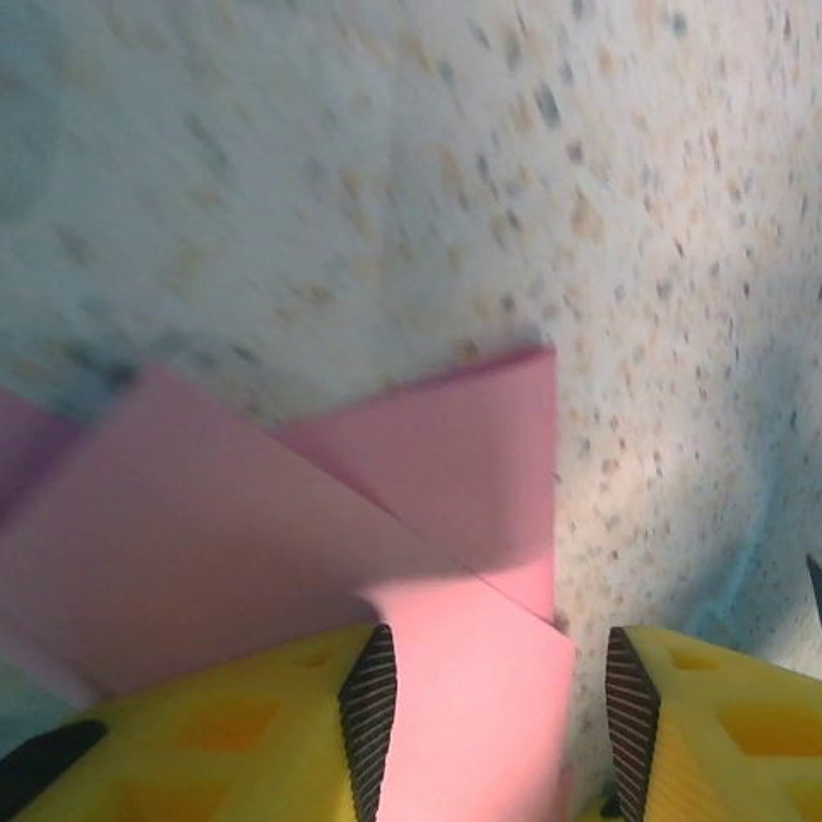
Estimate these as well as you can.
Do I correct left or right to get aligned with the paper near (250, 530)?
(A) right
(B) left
B
